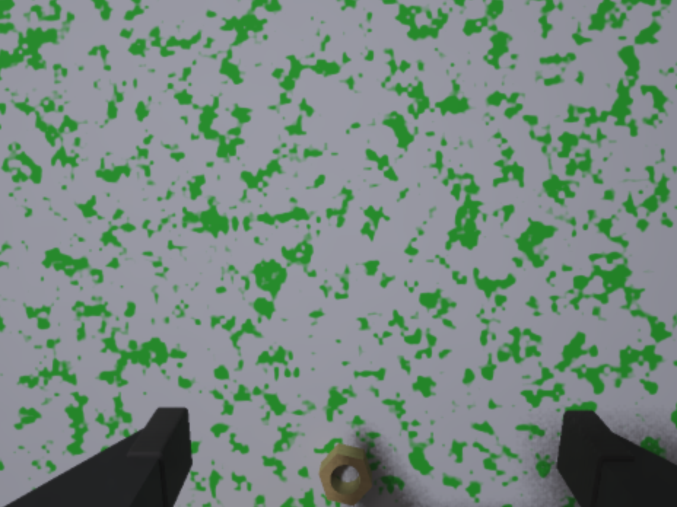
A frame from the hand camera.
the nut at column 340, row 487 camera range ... 7.7 in
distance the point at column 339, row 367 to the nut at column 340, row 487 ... 1.9 in
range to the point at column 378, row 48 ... 7.7 in
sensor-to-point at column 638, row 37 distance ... 7.4 in
